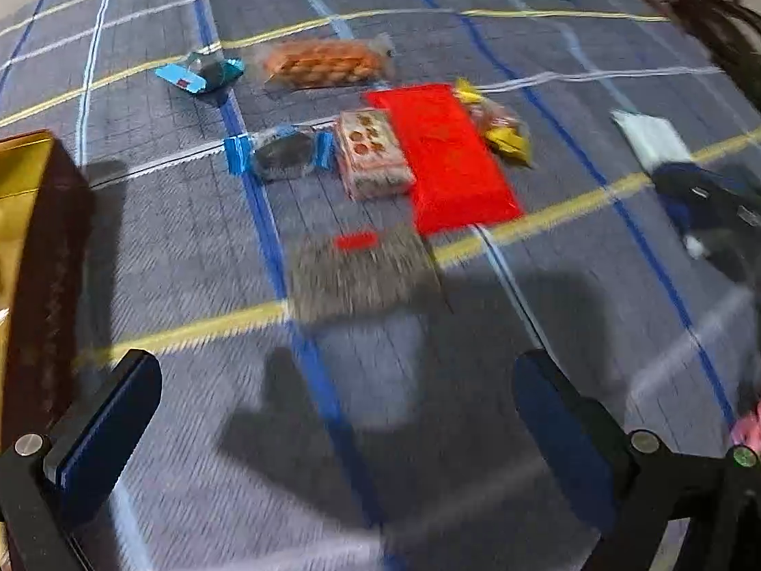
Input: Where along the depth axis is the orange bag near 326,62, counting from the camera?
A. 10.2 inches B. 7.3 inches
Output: A.
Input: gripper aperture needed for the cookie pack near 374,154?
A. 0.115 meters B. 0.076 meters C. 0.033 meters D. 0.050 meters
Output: C.
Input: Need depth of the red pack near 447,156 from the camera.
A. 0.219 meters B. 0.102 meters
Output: A.
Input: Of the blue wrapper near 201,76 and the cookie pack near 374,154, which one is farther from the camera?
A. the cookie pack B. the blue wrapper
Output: B.
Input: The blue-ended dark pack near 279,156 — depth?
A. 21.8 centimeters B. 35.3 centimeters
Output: A.
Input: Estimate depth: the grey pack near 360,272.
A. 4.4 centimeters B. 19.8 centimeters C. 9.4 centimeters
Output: B.
